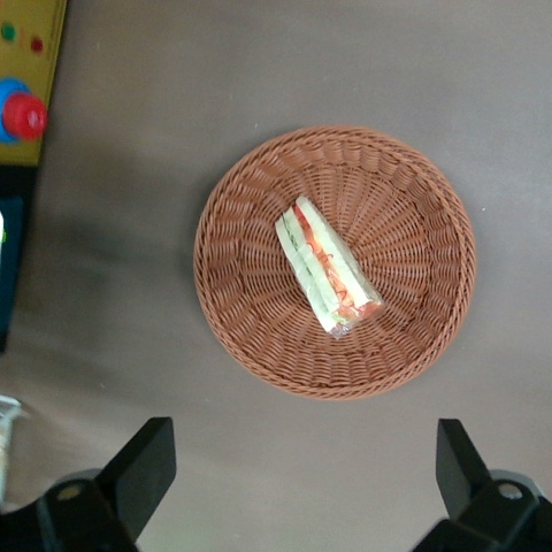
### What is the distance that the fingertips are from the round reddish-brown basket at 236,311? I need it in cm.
about 35.8 cm

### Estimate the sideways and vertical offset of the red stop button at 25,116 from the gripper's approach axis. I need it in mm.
275 mm to the left; 161 mm up

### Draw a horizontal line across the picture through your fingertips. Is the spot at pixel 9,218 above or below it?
above

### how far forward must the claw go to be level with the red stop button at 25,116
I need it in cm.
about 27.3 cm

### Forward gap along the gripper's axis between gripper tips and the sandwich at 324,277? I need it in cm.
about 25.6 cm

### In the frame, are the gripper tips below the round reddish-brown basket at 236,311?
yes

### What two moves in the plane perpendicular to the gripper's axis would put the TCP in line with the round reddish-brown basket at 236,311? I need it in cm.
10.6 cm to the left; 3.7 cm down

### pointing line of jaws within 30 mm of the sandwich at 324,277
yes

